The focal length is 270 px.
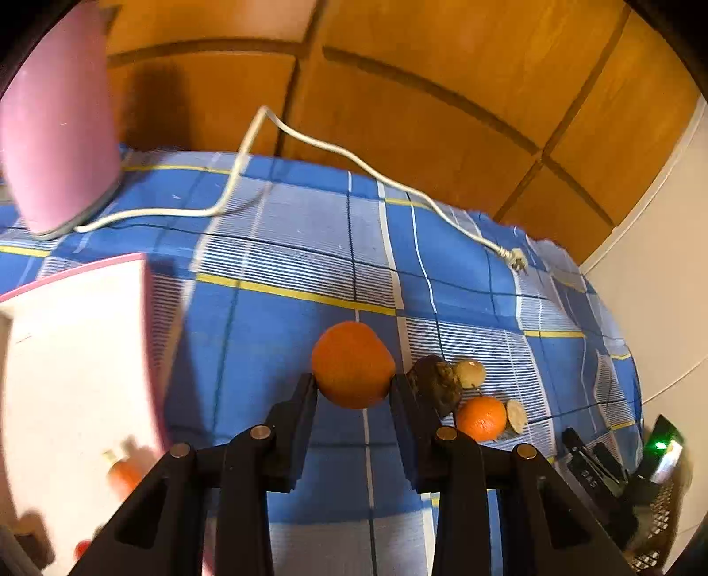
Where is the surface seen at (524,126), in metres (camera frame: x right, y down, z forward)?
(0.264, -0.277, 0.282)

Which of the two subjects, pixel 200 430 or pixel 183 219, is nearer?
pixel 200 430

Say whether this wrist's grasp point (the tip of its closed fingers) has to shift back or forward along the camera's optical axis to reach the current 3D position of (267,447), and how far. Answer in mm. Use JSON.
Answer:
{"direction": "back", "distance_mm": 61}

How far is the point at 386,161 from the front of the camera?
0.34 meters

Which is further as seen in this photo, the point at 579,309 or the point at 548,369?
the point at 579,309

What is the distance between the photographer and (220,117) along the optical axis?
0.853 feet

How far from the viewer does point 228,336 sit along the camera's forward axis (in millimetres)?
169

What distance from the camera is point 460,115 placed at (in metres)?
0.28

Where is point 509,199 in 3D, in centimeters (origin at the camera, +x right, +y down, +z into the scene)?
(28.2, -19.5, 39.7)

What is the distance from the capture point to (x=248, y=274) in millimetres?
199

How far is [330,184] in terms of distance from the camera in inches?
11.89

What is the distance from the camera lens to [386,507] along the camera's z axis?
0.453 feet

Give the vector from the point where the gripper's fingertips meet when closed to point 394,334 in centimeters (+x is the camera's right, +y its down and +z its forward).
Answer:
(3.5, -1.4, 8.9)

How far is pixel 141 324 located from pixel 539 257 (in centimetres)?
56.7

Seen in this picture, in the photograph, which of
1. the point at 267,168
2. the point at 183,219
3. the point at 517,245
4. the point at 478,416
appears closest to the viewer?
the point at 478,416

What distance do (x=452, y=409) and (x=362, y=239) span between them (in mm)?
182

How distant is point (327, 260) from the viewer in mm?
236

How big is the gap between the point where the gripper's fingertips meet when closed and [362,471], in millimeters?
70

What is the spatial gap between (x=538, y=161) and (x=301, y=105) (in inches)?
15.18

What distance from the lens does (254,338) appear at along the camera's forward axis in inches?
6.90

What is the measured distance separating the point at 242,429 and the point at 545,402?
0.29 m

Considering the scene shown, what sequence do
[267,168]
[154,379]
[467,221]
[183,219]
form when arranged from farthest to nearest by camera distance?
[467,221] → [267,168] → [183,219] → [154,379]

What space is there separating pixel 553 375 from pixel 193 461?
35.9cm

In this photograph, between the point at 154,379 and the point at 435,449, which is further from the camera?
the point at 154,379

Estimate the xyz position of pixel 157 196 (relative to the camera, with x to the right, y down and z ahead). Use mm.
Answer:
(-200, -116, 211)

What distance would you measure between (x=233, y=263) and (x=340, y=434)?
15.0cm

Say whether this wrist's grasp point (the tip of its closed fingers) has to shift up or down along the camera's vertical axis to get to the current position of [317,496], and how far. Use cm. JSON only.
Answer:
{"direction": "down", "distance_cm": 7.5}
